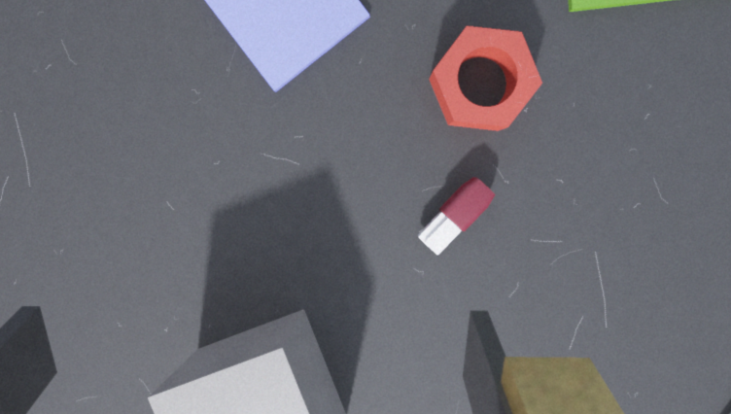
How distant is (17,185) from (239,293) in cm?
11.8

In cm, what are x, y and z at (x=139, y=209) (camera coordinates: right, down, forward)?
(-10.7, 0.1, 25.0)

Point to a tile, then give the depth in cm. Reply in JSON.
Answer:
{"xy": [285, 18], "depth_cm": 23.8}

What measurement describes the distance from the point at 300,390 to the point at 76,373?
0.131 meters

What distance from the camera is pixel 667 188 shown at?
0.794 ft

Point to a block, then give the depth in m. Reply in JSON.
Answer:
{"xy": [253, 390], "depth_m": 0.198}

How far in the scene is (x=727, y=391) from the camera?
24.8 centimetres

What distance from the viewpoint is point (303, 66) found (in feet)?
0.786

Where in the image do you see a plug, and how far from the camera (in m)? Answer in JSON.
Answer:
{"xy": [457, 214], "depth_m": 0.231}

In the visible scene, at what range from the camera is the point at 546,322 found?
9.76 inches

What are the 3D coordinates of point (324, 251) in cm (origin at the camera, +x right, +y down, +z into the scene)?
(-1.9, 2.1, 24.9)

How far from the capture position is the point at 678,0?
0.236 m

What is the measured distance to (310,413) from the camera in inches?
7.86

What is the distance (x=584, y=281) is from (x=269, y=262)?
0.145 m

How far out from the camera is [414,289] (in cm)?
24.9

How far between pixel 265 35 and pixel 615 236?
0.595 feet

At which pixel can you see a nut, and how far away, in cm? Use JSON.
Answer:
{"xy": [507, 59], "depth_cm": 22.6}

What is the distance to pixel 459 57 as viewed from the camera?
0.221 m
